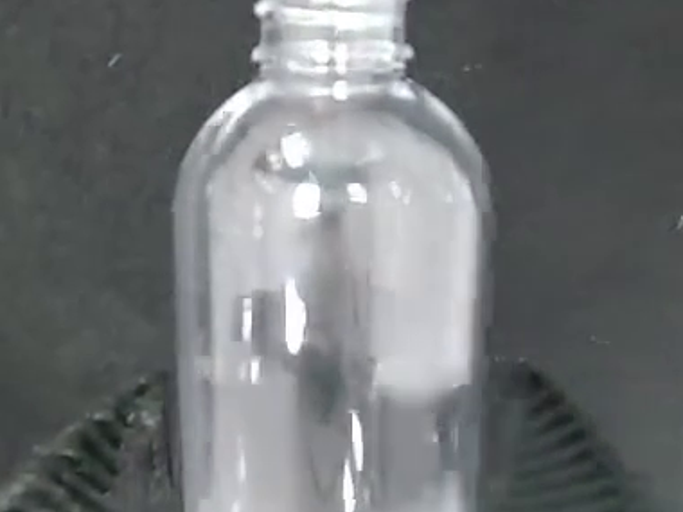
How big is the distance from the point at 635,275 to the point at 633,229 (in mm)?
11

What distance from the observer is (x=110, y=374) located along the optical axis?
0.557ft

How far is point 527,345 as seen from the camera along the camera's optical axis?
0.194 meters

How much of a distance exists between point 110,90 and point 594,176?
0.342 ft

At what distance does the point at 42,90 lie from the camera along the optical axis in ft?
0.488

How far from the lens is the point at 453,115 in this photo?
172mm

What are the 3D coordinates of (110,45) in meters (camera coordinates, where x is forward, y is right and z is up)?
(0.149, -0.043, 0.039)

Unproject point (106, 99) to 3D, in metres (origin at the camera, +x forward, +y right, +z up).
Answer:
(0.152, -0.044, 0.030)

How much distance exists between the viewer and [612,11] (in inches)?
6.83

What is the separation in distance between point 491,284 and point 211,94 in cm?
7.6

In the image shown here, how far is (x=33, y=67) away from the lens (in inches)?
5.79

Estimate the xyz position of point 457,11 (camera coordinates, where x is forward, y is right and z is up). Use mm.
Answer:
(165, 22, 48)

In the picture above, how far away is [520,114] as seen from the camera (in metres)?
0.175

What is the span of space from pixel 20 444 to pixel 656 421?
6.01 inches

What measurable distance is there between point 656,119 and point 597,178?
0.017 metres

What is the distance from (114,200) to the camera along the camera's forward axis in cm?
15.8

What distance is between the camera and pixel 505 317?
190mm
